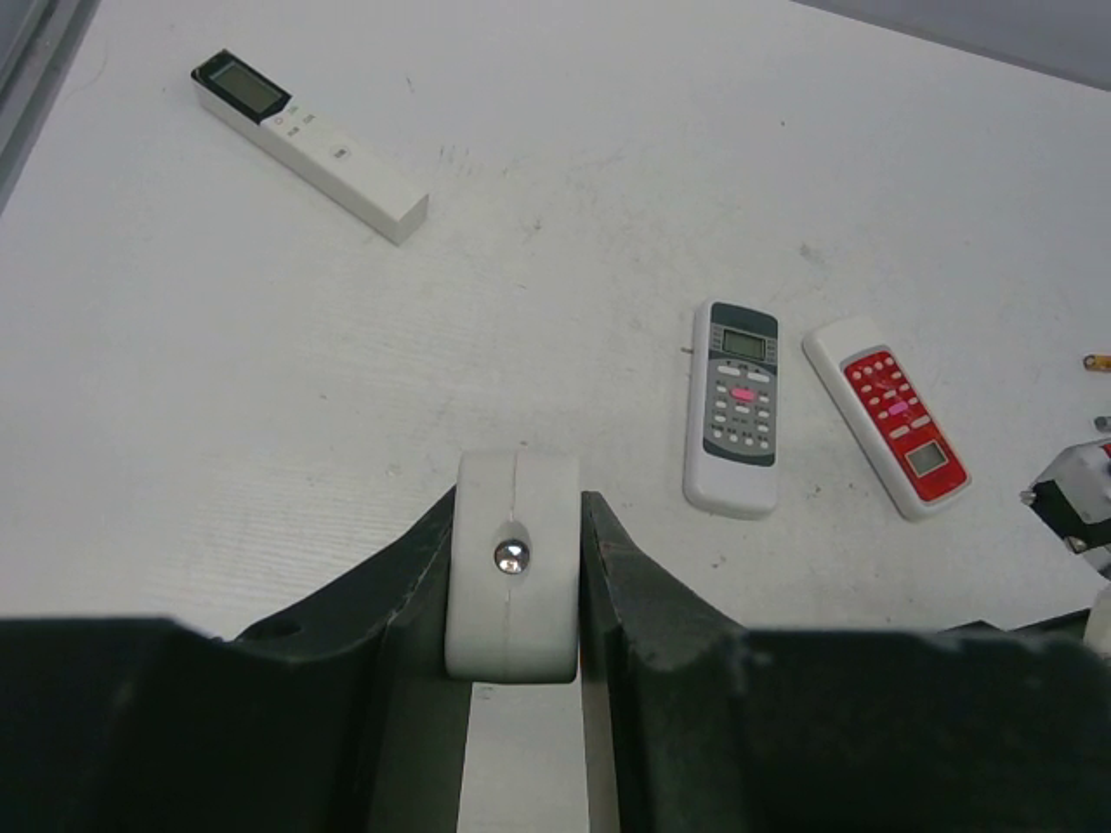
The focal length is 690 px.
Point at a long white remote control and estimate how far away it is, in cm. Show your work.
Location: (245, 99)
Edges: (201, 66), (419, 224)
Size in the image = √((419 − 201)² + (224 − 66)²) = 269 px
Real size ≈ 15.5 cm
Depth = focal length × real size / size in the image = 690 × 15.5 / 269 = 39.8 cm
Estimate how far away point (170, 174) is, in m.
0.39
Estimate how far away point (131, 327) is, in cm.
35.5
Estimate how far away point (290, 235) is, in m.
0.39
